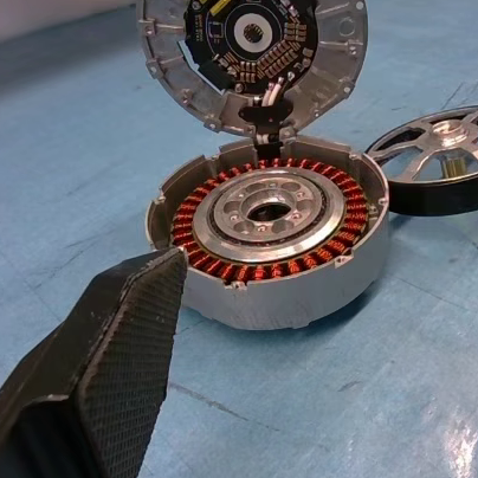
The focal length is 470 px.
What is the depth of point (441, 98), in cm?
30.3
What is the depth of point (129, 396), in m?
0.074
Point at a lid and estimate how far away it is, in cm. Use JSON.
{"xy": [252, 23], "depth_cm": 17.7}
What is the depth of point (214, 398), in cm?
15.7
